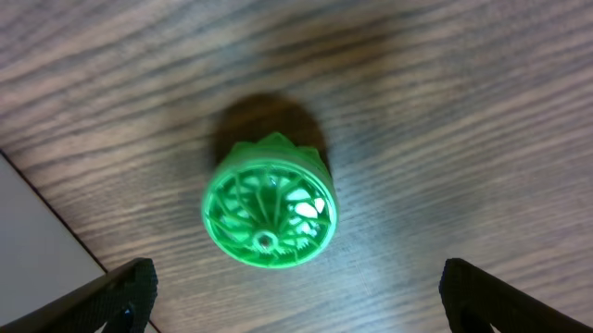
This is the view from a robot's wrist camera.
- If I wanted my jaws lined up with the green toy seen at (271, 202), how far would I slide sideways (millimetres)?
- 8 mm left.
- What is the remaining forward travel for the fingers to reach the green toy seen at (271, 202) (millimetres)?
- 19 mm.
